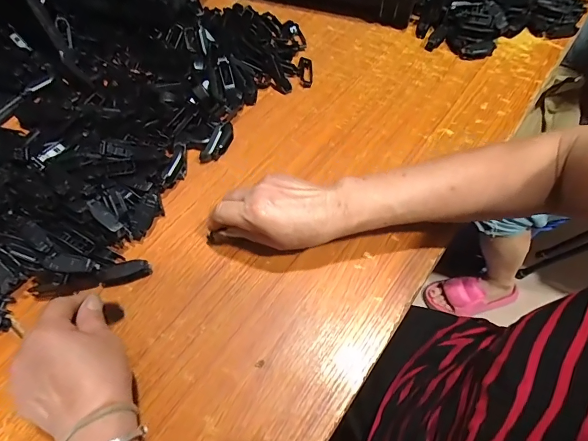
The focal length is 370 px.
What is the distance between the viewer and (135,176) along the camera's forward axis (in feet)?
1.355

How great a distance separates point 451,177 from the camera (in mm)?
342

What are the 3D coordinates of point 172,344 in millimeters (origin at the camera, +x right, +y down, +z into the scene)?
(-118, 120, 357)

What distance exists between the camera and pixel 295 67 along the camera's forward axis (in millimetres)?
539

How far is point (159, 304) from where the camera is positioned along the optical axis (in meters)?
0.379

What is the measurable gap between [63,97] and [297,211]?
1.296 ft

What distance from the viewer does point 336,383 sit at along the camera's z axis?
337 millimetres

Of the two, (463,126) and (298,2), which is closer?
(463,126)

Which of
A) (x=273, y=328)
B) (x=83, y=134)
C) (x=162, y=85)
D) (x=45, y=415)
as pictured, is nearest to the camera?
(x=45, y=415)

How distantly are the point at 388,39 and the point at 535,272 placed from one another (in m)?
0.738

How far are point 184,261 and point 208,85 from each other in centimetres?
23.5

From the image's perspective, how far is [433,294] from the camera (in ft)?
3.105

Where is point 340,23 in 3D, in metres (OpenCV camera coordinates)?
(0.075, -0.321, 0.600)

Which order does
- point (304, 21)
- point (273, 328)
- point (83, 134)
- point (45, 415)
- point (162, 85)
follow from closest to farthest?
1. point (45, 415)
2. point (273, 328)
3. point (83, 134)
4. point (162, 85)
5. point (304, 21)

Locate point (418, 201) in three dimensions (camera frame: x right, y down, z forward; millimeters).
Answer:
(116, -17, 344)

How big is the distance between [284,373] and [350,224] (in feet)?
0.496

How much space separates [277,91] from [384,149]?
0.178 m

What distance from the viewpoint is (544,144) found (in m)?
0.330

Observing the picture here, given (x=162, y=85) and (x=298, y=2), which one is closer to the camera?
(x=162, y=85)

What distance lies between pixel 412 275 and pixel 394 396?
0.494 feet

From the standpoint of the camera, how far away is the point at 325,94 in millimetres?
526

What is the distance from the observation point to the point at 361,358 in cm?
34.9

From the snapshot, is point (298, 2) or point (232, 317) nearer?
point (232, 317)
